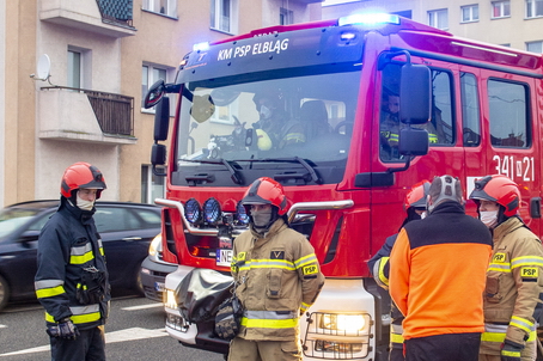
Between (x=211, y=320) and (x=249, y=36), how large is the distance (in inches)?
92.4

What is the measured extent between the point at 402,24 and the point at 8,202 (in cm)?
1498

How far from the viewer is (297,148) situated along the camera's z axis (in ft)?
18.1

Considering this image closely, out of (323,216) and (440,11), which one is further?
(440,11)

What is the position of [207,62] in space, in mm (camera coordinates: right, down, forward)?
(-510, -955, 6454)

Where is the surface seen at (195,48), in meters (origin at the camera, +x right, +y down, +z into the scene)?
(-0.63, -1.12, 6.76)

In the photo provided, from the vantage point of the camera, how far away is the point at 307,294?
184 inches

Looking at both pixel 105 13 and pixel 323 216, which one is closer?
pixel 323 216

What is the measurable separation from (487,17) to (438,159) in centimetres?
4581

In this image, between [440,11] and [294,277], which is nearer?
[294,277]

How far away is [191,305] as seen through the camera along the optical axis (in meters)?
5.06

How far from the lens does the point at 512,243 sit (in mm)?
4265

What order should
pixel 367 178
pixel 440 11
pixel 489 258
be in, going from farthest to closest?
1. pixel 440 11
2. pixel 367 178
3. pixel 489 258

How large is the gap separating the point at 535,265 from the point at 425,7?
50.2 m

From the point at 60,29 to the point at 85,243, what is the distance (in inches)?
611

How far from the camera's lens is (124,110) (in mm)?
20377

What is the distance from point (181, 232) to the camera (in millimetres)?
6243

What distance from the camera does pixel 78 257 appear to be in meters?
5.14

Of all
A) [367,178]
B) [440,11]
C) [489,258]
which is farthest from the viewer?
[440,11]

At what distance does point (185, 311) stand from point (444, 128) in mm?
2279

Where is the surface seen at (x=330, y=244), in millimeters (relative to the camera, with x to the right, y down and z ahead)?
(397, 428, 5187)

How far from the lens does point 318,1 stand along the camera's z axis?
1062 inches

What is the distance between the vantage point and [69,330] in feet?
16.3
